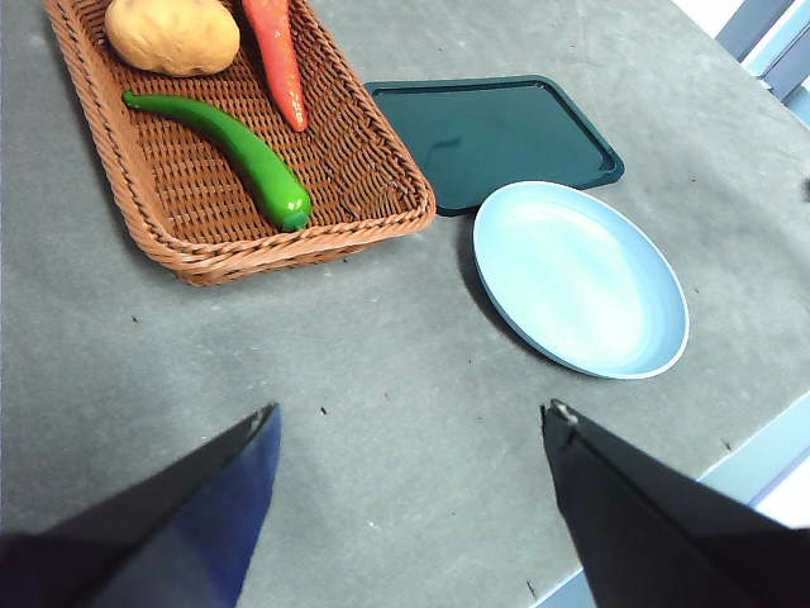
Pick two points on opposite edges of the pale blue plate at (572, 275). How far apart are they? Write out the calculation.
Real size: about 20.0 cm
Edges: (492, 194), (666, 368)
Size in pixels = sqrt((666 - 492)^2 + (368 - 194)^2) = 246 px
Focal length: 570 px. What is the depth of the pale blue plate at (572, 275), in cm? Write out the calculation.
Depth = focal length * real size / size in pixels = 570 * 20.0 / 246 = 46.3 cm
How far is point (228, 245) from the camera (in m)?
0.314
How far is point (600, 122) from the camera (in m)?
0.676
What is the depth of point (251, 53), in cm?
49.1
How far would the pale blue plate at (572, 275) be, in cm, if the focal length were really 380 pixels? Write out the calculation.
Depth = focal length * real size / size in pixels = 380 * 20.0 / 246 = 30.9 cm
